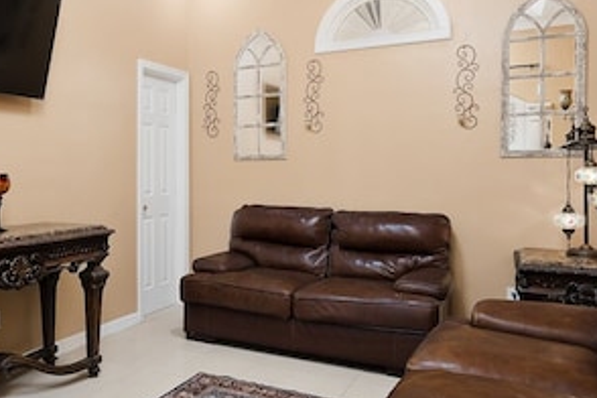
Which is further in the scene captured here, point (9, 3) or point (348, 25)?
point (348, 25)

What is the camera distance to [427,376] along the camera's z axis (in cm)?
208

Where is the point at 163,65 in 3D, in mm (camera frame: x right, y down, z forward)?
(-1213, -1176, 4512)

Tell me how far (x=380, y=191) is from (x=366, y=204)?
150 millimetres

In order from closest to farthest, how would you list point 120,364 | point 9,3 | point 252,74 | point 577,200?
point 9,3 → point 120,364 → point 577,200 → point 252,74

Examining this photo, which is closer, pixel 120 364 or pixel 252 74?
pixel 120 364

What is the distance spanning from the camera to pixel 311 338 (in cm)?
357

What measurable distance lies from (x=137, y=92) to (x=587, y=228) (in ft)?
11.1

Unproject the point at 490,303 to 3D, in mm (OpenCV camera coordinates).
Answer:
(955, 536, 2927)

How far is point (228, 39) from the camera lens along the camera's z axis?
4788mm

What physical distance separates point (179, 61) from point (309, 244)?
207 cm

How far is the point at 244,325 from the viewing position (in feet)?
12.2

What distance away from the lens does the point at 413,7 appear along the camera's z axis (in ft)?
14.2

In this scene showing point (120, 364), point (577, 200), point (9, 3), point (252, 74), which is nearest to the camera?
point (9, 3)

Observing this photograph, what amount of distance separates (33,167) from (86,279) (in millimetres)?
849

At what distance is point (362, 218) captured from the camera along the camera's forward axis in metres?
4.18

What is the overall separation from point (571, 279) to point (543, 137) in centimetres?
117

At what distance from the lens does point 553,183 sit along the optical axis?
4.02 metres

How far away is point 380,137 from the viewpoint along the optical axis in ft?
14.4

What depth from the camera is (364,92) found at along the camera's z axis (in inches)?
174

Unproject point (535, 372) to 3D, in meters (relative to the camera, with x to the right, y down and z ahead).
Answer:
(0.85, 0.64, 2.14)

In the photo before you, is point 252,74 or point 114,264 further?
point 252,74

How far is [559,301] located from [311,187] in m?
1.98
